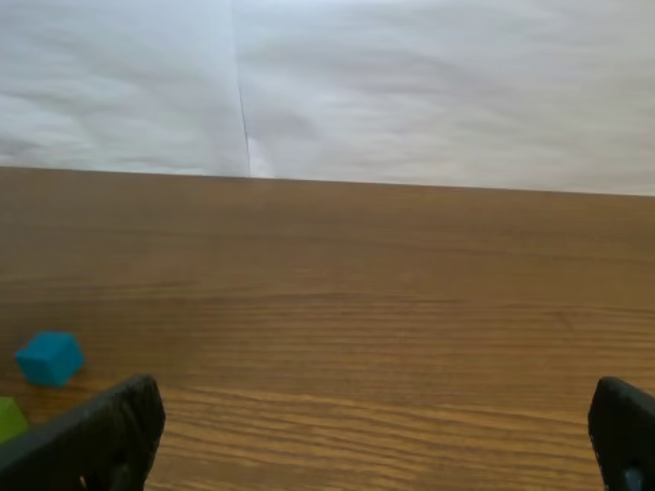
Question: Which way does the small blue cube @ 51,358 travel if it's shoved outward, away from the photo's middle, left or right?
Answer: left

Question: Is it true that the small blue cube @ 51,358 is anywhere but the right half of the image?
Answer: yes

